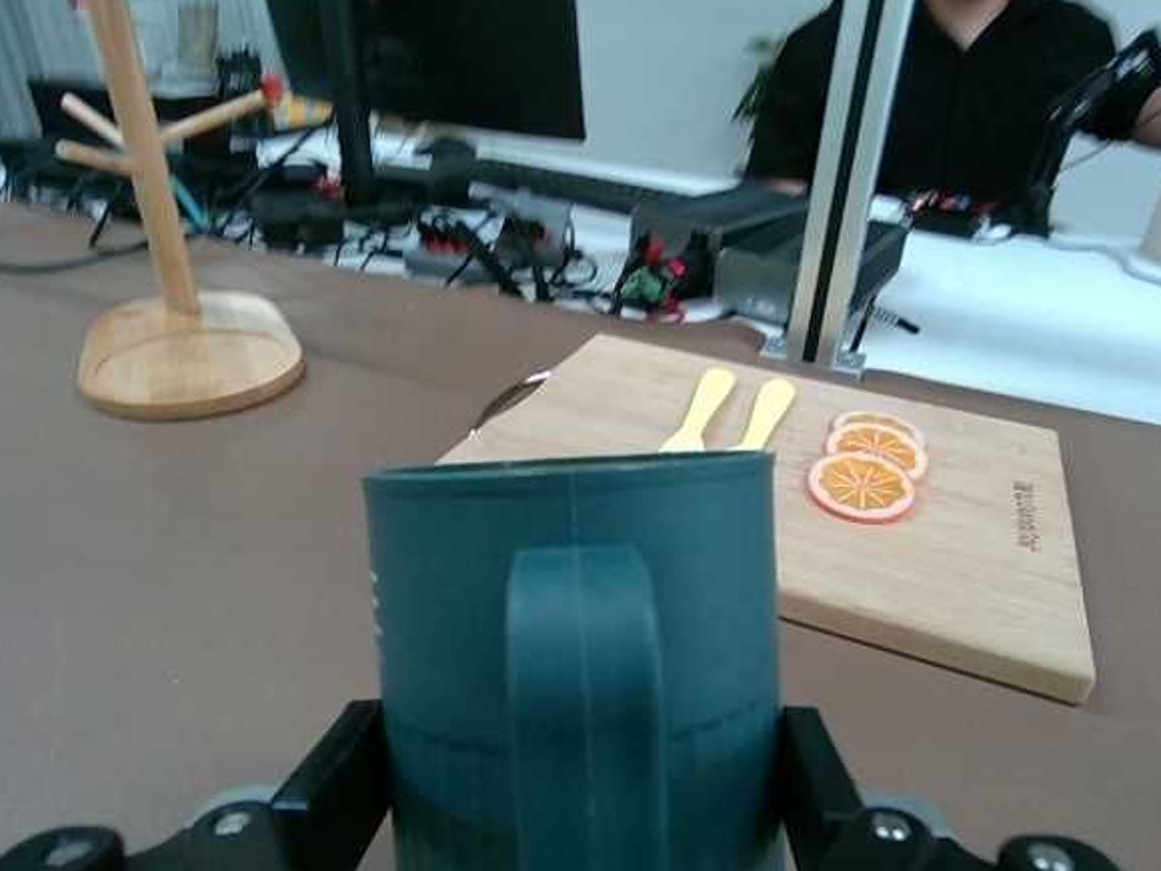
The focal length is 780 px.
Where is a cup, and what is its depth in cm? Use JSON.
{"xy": [575, 607], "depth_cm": 10.3}
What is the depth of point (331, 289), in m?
0.701
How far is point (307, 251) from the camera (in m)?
0.827
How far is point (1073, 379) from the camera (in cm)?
64.3
